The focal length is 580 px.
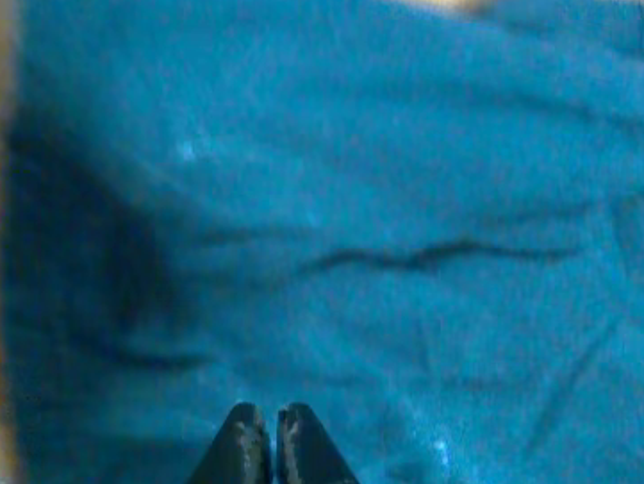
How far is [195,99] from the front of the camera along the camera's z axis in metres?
0.17

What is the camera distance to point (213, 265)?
0.16 m

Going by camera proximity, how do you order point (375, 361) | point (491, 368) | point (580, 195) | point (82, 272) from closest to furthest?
point (82, 272), point (375, 361), point (491, 368), point (580, 195)

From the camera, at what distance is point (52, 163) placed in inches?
5.66

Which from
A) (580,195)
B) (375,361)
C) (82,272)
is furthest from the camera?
(580,195)

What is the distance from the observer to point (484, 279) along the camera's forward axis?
21.8 cm

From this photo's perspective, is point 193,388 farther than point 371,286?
No

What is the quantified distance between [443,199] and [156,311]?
113 mm

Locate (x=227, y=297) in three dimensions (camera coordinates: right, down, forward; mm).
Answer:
(-27, 16, 163)

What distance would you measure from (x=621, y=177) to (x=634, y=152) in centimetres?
1.8

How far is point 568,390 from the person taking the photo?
228 mm

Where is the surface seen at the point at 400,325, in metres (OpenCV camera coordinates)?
(0.025, 0.027, 0.193)

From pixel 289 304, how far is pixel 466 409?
2.94 inches

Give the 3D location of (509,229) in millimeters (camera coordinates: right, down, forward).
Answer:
(72, -5, 230)

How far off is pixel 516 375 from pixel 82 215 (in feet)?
0.52

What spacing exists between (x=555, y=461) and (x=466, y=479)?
0.04 meters

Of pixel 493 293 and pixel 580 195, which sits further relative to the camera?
pixel 580 195

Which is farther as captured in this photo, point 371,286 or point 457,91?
point 457,91

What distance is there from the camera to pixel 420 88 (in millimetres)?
216

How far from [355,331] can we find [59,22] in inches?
4.89

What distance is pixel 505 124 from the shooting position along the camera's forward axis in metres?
0.24

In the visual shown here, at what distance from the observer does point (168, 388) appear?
150 mm

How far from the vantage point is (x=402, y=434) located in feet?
0.61
